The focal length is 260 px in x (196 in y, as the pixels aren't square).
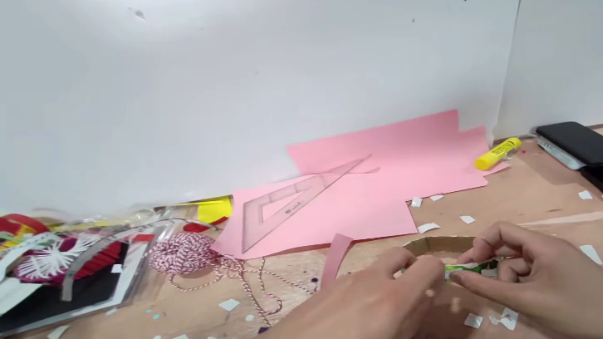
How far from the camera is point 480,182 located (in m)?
0.379

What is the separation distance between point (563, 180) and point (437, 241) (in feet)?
0.921

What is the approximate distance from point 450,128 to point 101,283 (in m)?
0.632

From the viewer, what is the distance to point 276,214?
1.435ft

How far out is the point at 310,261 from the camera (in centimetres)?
34.6

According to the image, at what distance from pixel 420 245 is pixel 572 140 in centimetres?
36.5

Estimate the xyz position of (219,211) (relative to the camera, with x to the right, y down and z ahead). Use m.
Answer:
(-0.140, 0.103, 0.515)

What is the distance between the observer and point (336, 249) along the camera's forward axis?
322mm

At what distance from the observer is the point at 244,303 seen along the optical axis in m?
0.315

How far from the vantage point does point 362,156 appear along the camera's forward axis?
1.535 ft

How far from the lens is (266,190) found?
1.680ft

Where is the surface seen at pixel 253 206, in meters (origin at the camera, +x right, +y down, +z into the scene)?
(-0.079, 0.086, 0.485)

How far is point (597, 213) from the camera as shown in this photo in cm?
24.8

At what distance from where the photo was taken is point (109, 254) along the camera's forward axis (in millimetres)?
471

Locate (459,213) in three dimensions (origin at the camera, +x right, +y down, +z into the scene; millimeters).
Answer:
(226, 78, 330)
